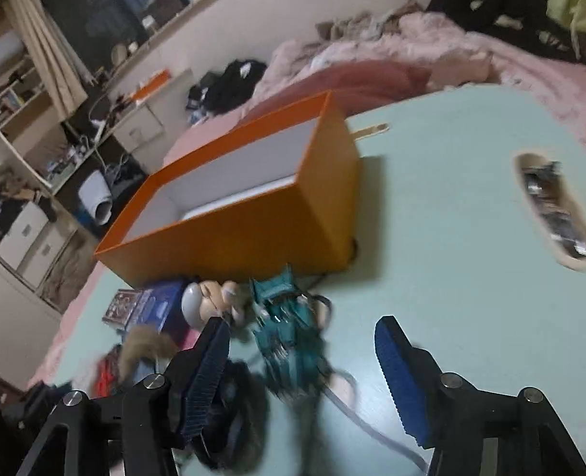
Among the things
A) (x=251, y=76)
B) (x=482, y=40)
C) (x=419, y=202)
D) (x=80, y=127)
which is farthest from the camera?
(x=80, y=127)

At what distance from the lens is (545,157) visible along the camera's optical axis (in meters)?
0.148

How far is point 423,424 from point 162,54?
1.885m

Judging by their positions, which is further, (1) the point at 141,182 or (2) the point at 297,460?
(1) the point at 141,182

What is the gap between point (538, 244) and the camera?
119 mm

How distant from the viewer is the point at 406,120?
258 millimetres

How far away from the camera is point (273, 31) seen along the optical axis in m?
1.148

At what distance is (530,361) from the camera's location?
0.088m

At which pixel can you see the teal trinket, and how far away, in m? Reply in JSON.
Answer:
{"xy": [287, 328], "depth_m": 0.138}

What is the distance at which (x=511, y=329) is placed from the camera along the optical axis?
4.07 inches

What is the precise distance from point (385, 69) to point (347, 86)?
7.6 cm

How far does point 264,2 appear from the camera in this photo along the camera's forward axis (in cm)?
103.6

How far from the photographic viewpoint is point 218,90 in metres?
1.284

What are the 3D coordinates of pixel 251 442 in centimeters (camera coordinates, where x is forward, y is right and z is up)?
(12.7, -2.3, -10.7)

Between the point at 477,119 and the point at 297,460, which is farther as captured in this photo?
the point at 477,119

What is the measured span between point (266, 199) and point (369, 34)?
3.592 feet

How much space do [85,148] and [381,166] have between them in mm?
2216

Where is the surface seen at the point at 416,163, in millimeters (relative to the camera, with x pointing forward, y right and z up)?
(212, 96, 59)
